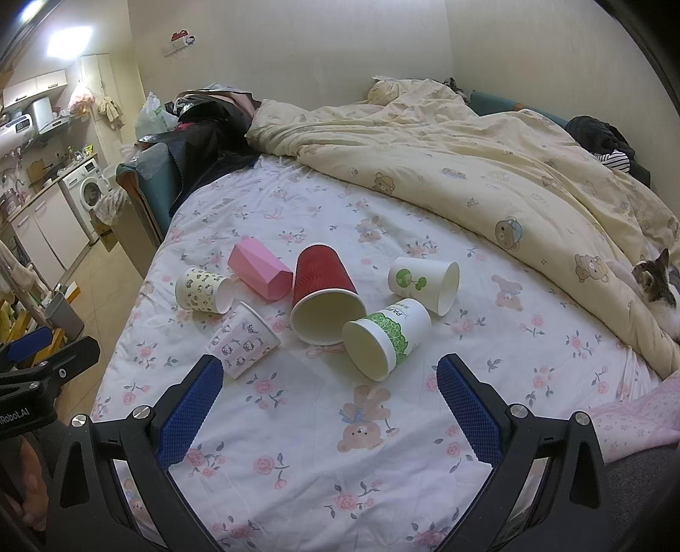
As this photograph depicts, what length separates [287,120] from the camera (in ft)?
3.229

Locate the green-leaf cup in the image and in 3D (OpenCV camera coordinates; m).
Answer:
[385,342], at (0.052, 0.056, 0.237)

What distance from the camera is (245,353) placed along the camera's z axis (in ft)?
0.876

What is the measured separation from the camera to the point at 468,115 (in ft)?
2.619

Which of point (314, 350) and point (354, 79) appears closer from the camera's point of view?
point (314, 350)

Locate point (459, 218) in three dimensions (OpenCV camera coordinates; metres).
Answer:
(0.232, -0.114, 0.419)

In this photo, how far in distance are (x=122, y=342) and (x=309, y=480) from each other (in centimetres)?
34.7

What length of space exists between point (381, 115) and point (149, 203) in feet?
3.159

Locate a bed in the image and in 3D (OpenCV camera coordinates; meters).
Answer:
[340,488], at (0.010, 0.184, 0.180)

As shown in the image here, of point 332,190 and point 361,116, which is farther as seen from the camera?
point 361,116

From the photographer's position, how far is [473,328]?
0.293 metres

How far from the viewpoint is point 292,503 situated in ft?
0.556

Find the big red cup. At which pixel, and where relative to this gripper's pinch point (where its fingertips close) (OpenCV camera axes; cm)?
[323,293], offset (-0.7, -2.5, 13.6)

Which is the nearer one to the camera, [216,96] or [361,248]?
[361,248]

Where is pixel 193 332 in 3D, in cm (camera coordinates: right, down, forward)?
(-19.9, 7.3, 34.1)

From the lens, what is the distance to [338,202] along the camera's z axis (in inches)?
22.49

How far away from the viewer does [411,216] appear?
1.557 feet

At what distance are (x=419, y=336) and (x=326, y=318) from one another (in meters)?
0.105

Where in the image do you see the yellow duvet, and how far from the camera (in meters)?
(489,178), 0.435 meters

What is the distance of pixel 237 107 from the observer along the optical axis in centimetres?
100.8

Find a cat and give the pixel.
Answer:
[655,285]
